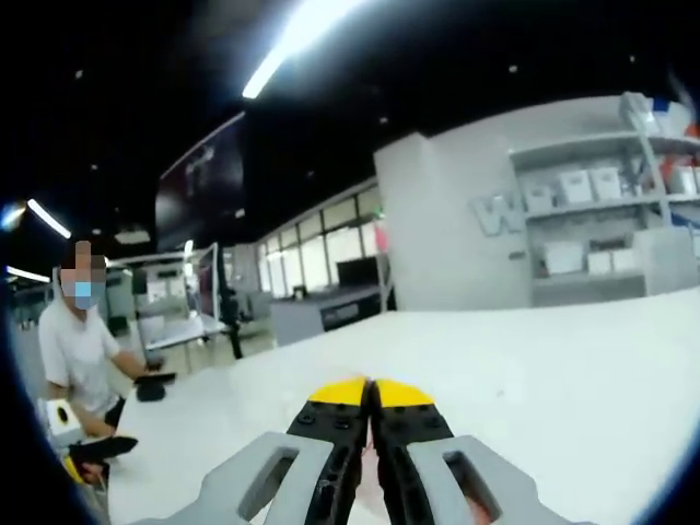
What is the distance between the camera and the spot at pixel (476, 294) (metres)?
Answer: 2.40
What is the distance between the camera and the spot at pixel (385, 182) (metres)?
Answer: 2.93
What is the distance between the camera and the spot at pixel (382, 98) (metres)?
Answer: 2.04
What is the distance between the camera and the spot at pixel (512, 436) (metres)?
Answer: 0.20
